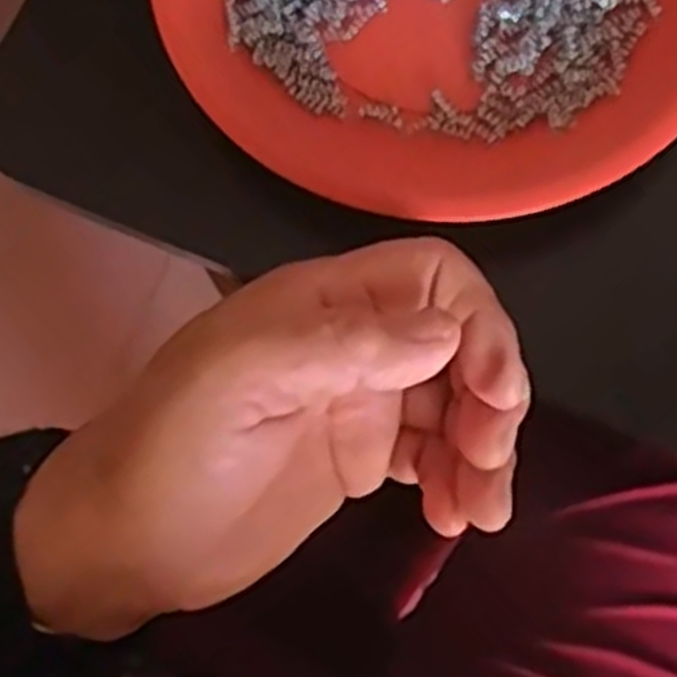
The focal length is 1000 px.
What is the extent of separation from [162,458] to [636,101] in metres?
0.192

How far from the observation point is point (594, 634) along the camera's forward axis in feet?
1.427

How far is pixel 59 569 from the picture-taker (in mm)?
256

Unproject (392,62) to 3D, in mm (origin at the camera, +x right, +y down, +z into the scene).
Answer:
(19, -96, 338)

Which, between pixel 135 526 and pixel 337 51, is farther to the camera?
pixel 337 51

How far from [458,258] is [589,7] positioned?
129 millimetres

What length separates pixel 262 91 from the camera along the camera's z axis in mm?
327

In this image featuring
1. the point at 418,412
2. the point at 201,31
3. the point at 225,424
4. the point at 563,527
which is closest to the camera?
the point at 225,424

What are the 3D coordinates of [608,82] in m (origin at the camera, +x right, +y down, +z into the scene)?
(0.090, -0.085, 0.327)

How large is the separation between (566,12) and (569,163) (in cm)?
6.0

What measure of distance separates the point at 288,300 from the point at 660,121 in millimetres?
139

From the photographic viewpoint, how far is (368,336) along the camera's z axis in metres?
0.237

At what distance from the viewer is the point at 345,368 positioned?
238 mm

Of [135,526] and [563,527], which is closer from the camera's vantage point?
[135,526]

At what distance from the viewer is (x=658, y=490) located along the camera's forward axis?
1.449ft

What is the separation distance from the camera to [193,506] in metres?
0.242

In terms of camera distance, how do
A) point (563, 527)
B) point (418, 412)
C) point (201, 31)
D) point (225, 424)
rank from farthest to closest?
point (563, 527) → point (201, 31) → point (418, 412) → point (225, 424)

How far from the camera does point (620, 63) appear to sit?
32.9 centimetres

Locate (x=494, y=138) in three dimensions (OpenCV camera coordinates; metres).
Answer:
(0.052, -0.067, 0.331)

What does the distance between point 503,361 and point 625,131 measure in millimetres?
107

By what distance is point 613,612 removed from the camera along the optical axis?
1.431 ft

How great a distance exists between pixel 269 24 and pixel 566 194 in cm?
11.6
